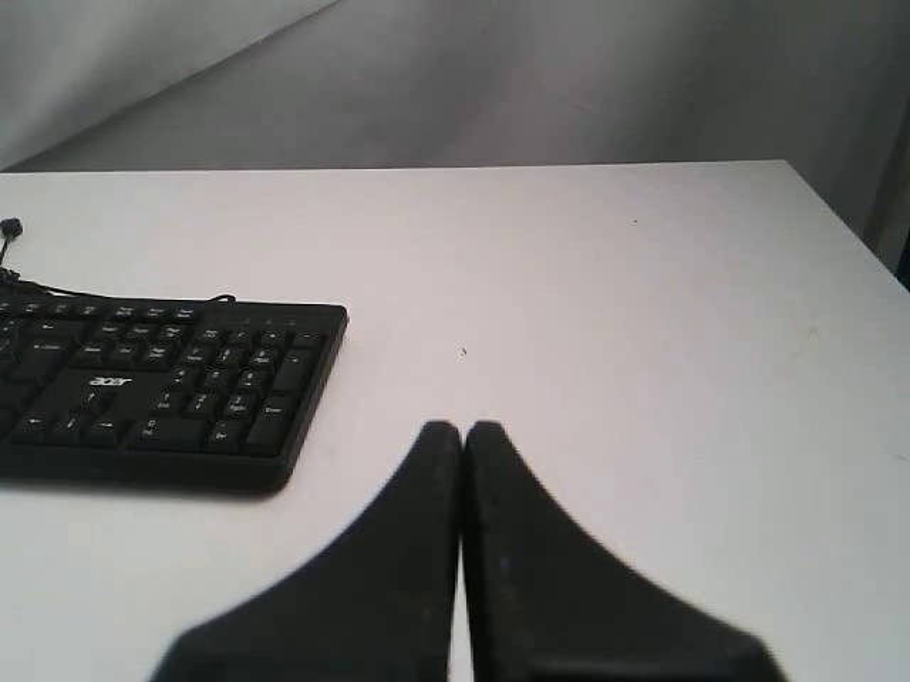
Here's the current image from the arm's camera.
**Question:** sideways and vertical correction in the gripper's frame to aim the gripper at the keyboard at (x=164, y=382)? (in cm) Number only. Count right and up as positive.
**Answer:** (-15.5, -9.4)

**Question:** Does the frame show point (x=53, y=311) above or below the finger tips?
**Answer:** above

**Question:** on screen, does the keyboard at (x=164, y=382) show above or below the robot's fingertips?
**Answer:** above

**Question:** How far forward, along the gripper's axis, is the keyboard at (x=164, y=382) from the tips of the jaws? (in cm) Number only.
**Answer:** 24.3

